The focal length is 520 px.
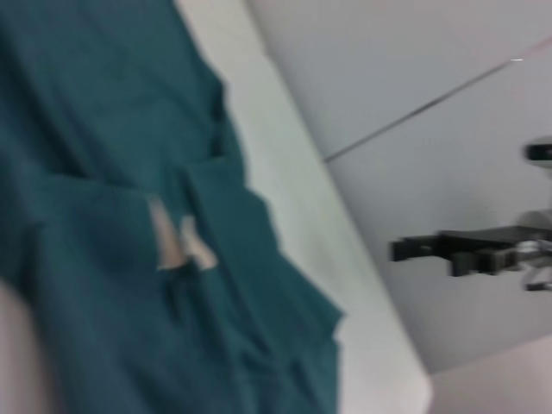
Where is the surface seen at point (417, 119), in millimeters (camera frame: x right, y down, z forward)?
(235, -146, 842)

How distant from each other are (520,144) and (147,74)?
573 mm

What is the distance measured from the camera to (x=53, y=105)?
32.1 centimetres

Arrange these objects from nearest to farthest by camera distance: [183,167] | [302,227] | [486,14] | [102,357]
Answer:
[102,357] → [183,167] → [302,227] → [486,14]

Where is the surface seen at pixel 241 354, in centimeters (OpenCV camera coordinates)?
(-2.1, 10.5, 38.3)

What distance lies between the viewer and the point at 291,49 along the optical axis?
3.001ft

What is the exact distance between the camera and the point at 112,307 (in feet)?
1.008

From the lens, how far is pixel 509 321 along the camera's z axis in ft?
2.625

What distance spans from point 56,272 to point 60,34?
0.662ft

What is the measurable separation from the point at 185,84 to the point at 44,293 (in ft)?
1.045

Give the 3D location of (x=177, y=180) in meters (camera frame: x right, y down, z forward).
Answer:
(-0.077, -0.025, 0.436)

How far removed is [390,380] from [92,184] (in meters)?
0.481

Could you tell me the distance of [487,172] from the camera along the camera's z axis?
2.648 feet

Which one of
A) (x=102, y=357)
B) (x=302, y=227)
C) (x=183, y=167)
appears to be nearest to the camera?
(x=102, y=357)

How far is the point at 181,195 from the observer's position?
0.430 meters

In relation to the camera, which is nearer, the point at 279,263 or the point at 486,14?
the point at 279,263

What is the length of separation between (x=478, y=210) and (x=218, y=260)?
52.6 cm

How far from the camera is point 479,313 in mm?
816

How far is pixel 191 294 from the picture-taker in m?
0.354

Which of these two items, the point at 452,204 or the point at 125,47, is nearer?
the point at 125,47

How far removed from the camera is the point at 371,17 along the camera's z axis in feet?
2.823

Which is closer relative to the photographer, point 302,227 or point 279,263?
point 279,263

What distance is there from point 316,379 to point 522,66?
57.9cm
